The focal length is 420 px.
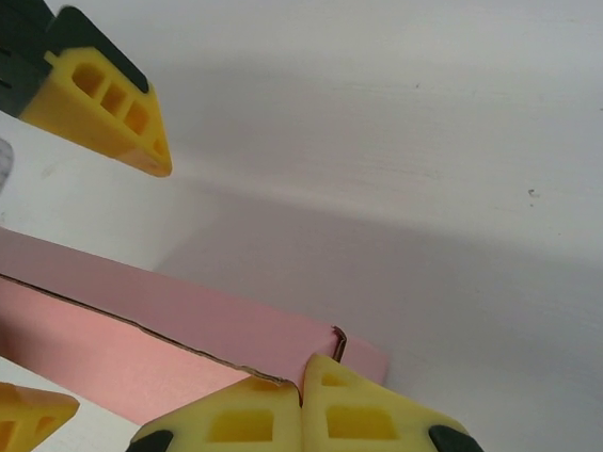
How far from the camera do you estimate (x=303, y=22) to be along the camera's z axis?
1.015 feet

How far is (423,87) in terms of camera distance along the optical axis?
25.6 cm

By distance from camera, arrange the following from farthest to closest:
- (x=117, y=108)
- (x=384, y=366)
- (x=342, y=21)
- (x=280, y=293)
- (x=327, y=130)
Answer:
(x=342, y=21) > (x=327, y=130) > (x=280, y=293) > (x=384, y=366) > (x=117, y=108)

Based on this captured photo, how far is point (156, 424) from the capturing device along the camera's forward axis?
0.07 m

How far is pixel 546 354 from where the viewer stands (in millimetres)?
183

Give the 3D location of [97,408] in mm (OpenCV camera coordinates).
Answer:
(-113, 102, 228)

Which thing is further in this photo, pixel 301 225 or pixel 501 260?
pixel 301 225

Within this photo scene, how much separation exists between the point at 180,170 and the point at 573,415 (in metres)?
0.25

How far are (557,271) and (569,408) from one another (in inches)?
2.32

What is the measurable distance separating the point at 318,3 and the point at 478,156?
0.581 feet

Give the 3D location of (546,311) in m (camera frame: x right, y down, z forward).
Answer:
(0.110, 0.039, 0.189)

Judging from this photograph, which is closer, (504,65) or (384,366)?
(384,366)

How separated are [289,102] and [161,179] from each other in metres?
0.10

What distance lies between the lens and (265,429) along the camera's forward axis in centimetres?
7.2

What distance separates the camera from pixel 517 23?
256mm

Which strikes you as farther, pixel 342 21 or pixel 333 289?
pixel 342 21

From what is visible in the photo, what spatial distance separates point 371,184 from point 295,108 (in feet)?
0.27

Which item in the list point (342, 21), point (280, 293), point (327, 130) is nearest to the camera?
point (280, 293)

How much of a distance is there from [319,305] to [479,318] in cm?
7.7

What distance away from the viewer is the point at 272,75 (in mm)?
296

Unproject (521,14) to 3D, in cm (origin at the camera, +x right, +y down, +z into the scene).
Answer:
(13.7, -13.2, 25.8)

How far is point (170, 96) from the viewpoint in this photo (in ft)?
1.04

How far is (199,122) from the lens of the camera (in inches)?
11.68
